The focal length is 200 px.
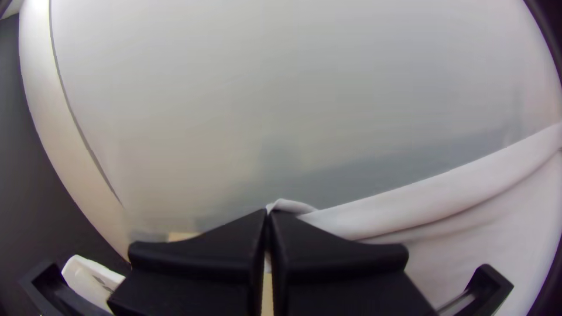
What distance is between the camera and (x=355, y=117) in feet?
1.010

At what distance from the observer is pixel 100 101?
0.360 meters

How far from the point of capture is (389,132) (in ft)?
1.015

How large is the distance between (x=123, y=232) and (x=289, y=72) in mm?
878

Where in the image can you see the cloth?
(410, 207)

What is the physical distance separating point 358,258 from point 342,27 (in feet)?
1.020

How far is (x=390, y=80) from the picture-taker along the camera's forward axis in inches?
10.38

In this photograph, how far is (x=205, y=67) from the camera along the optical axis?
0.298m

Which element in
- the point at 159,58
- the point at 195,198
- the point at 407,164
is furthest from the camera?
the point at 195,198

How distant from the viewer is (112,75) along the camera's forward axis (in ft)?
1.053

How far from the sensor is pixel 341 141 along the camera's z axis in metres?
0.333

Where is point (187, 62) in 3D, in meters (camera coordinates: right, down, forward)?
(-0.135, -0.169, 0.297)

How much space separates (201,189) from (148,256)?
419 mm

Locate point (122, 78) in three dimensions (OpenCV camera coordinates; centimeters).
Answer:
(-30.8, -17.8, 32.3)

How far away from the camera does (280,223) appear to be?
7.6cm

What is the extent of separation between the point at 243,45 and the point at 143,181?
0.415 m

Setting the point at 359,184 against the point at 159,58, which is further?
the point at 359,184

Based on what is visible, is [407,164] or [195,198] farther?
[195,198]
